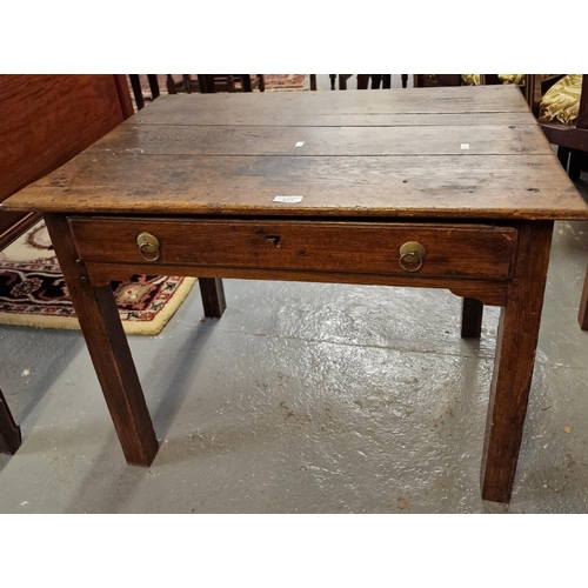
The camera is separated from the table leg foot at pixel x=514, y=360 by 1.59 m.
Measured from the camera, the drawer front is 1.55 m away.
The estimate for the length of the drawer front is 0.79 m.
